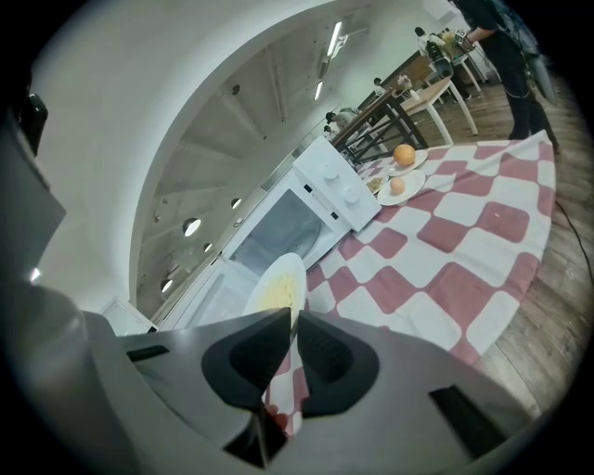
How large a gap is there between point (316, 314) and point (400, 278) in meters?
0.19

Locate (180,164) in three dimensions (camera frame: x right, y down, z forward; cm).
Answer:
(-229.7, -140.5, 211.0)

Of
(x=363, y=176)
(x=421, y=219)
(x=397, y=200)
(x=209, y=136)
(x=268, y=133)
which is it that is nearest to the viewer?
(x=421, y=219)

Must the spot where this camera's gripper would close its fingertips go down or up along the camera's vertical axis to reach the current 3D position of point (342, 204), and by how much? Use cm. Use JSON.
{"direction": "up", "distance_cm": 12.8}

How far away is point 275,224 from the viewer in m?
0.62

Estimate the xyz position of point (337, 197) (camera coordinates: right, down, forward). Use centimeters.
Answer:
(9.5, -9.1, 31.7)

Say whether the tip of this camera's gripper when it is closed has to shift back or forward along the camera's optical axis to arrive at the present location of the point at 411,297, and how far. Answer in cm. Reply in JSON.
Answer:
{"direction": "forward", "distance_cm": 5.4}

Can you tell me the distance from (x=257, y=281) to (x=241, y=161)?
450.0cm

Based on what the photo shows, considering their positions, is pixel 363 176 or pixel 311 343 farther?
pixel 363 176

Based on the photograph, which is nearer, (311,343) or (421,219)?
(311,343)

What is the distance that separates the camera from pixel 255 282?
1.373 feet

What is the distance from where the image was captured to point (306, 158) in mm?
282

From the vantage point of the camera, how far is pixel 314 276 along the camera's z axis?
1.298ft

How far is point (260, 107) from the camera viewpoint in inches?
101.93

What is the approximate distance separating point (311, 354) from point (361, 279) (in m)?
0.21

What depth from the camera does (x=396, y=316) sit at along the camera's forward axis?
0.525 feet

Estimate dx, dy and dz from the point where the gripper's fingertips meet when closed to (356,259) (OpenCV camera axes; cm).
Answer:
(14.6, 0.2, 20.2)

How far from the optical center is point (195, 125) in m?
1.73

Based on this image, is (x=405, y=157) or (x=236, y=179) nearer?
(x=405, y=157)

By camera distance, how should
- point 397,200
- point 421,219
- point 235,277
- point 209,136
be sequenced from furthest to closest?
point 209,136, point 235,277, point 397,200, point 421,219

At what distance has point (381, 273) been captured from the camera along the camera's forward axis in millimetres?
232

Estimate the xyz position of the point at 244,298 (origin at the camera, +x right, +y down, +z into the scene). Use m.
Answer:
(-0.146, 0.174, 0.358)

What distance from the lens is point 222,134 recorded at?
96.78 inches

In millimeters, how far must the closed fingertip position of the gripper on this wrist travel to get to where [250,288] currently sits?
328

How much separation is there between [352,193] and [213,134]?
3.33 m

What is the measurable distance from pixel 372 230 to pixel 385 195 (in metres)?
0.14

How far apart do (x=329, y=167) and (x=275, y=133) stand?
4580mm
